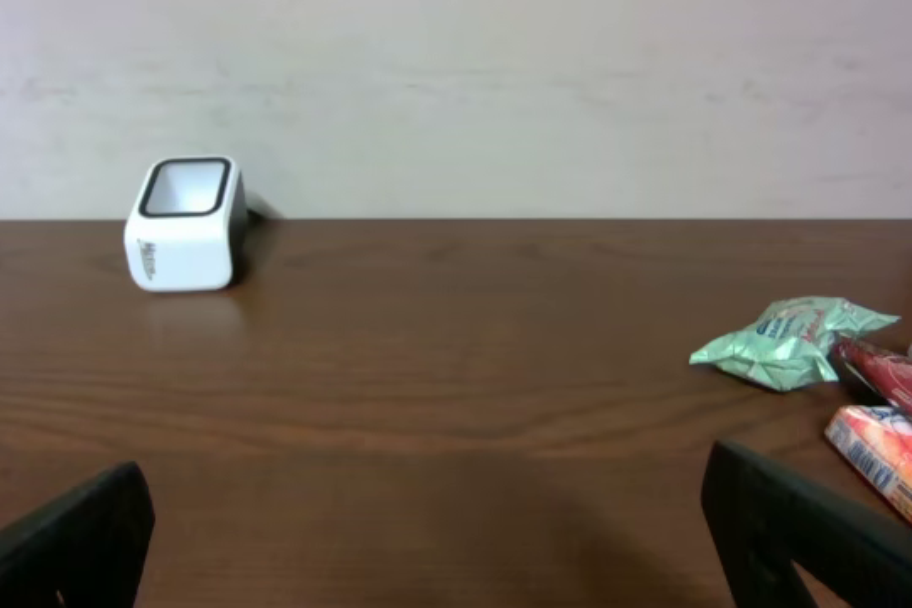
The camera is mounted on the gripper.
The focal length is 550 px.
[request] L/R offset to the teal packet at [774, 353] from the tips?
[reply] right 22.8cm
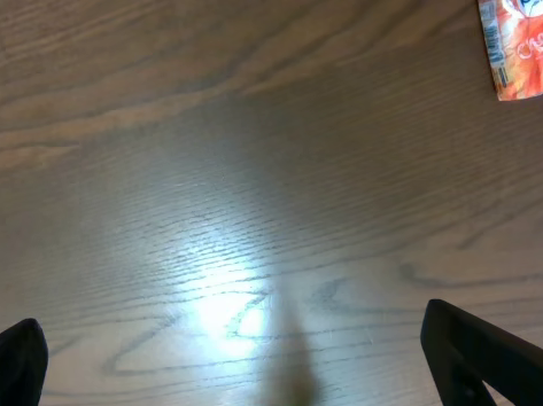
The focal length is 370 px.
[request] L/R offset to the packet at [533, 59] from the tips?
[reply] right 20.7cm
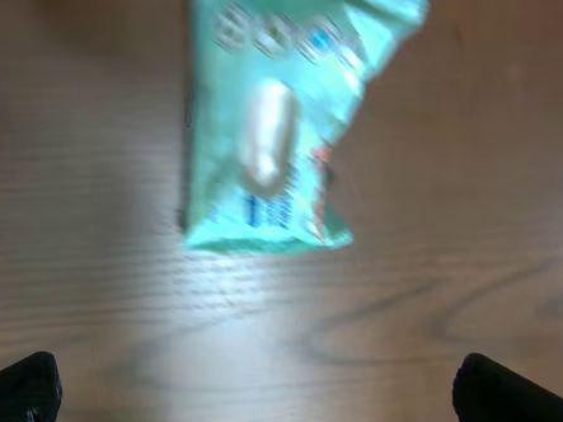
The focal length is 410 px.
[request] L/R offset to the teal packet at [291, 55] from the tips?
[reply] right 1.3cm
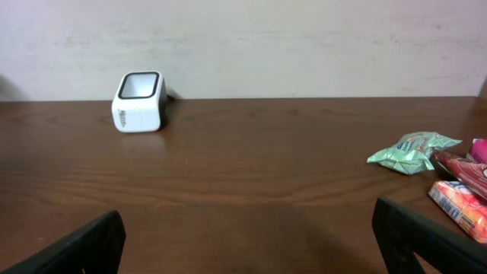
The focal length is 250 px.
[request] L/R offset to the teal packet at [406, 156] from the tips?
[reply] right 23.2cm
